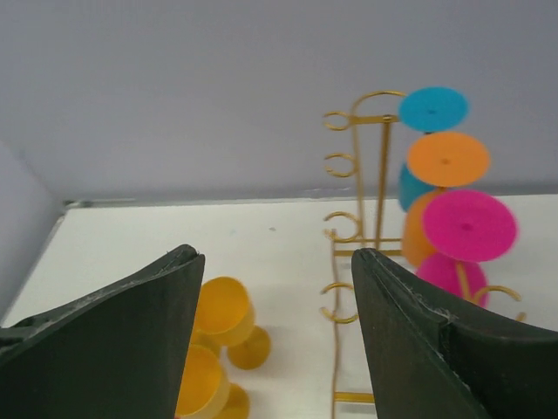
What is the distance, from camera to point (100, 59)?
62.6 centimetres

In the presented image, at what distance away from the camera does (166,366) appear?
0.355 feet

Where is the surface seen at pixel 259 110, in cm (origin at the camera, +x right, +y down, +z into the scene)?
(-3.5, -17.6, 66.9)

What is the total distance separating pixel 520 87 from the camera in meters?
0.569

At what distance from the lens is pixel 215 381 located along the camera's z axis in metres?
0.457

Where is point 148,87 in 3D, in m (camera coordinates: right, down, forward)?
(-0.229, -0.214, 0.660)

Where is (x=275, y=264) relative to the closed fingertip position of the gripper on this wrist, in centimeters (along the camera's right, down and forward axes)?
(-0.6, 8.7, 57.8)

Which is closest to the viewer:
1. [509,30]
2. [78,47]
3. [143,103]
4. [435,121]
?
[435,121]

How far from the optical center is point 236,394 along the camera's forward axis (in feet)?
1.923

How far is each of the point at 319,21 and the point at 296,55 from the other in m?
0.063

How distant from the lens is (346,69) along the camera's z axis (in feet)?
1.914

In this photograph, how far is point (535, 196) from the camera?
2.360 feet

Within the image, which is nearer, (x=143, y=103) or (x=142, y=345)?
(x=142, y=345)

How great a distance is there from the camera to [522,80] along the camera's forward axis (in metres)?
0.560

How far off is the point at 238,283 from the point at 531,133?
552 millimetres

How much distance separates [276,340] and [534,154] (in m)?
0.567

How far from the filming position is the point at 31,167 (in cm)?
88.1

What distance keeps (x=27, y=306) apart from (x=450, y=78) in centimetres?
89.6

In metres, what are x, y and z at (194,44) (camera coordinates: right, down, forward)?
(-0.131, -0.257, 0.582)

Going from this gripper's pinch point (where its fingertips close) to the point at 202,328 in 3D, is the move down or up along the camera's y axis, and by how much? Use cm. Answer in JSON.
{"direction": "down", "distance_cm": 14.3}

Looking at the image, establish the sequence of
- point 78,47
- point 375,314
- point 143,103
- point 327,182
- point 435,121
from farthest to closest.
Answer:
point 327,182 → point 143,103 → point 78,47 → point 435,121 → point 375,314

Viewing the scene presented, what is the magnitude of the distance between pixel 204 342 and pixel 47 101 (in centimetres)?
56.2

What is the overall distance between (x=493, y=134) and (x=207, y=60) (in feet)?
1.644

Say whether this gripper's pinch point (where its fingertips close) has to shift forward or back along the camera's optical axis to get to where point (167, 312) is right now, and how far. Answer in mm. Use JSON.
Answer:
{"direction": "back", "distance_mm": 41}

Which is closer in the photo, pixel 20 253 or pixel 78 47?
pixel 78 47

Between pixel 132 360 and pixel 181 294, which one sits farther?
pixel 181 294

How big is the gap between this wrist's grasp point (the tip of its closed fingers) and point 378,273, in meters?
0.048
